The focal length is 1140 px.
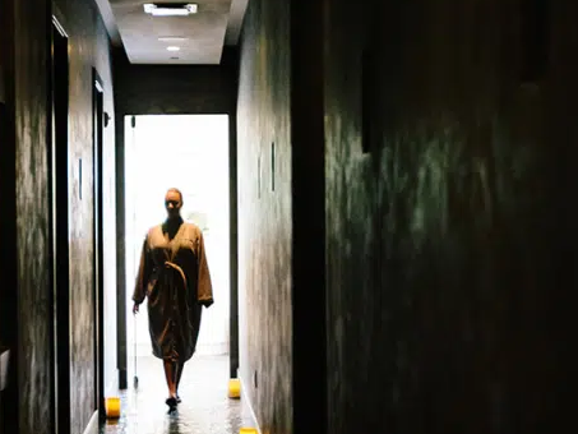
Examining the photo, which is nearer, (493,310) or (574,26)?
(574,26)

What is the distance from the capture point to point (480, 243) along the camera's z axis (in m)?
1.66

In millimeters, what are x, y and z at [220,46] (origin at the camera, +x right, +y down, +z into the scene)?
(-581, -1432, 9579)

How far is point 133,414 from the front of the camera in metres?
8.33

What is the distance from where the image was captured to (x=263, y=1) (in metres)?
6.25

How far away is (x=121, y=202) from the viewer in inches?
398

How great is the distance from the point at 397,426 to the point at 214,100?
8.62 meters

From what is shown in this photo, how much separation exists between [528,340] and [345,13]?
1.77 metres

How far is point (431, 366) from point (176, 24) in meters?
6.84

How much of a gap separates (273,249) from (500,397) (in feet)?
13.3

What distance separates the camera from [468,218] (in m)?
1.73

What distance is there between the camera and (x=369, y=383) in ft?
8.76

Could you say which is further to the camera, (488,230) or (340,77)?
(340,77)

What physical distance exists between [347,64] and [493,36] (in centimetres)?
141

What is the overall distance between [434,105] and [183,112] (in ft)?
29.0

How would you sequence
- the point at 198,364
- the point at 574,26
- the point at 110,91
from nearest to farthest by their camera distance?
1. the point at 574,26
2. the point at 110,91
3. the point at 198,364

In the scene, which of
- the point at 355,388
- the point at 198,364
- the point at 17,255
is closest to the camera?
the point at 355,388

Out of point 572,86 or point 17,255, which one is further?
point 17,255

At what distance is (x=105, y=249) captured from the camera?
29.3 ft

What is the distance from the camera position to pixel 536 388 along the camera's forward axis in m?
1.38

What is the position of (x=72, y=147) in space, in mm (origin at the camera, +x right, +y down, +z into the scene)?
(-1149, -370, 5967)

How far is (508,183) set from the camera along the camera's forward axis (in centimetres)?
151

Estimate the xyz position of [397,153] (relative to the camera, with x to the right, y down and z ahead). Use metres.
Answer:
(0.22, -0.13, 2.33)
